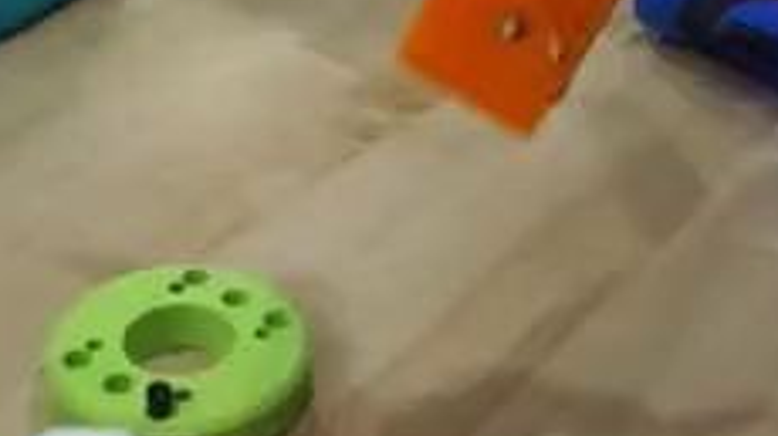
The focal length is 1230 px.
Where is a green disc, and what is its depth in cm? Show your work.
Pixel: (177, 349)
Opposite edges: (45, 368), (309, 368)
Apparent span = 309 - 45 = 264 px
Real span ~ 8.6 cm
Distance from the camera = focal length * real span / apparent span = 1230 * 8.6 / 264 = 40.1 cm
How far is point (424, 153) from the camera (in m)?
0.552
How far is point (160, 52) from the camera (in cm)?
62.2
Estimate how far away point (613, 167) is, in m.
0.550
